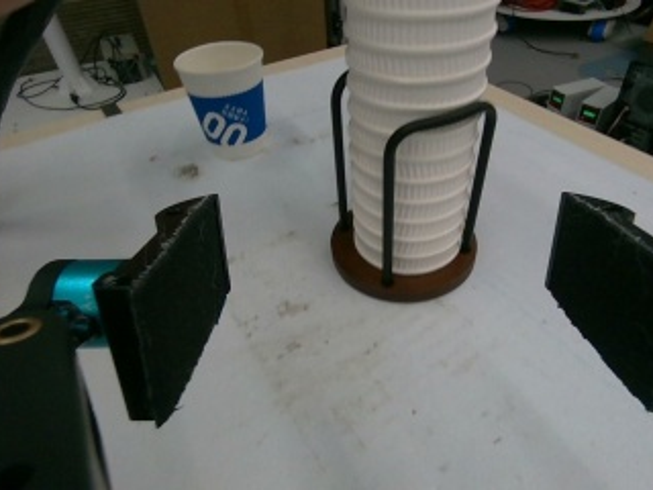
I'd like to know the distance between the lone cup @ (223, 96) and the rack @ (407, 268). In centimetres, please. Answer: 23.3 centimeters
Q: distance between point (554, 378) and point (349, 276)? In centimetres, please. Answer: 13.9 centimeters
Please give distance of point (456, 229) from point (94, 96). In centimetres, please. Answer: 212.3 centimeters
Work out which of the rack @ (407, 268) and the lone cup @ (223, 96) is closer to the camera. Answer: the rack
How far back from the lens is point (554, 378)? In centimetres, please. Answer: 24.5 centimeters
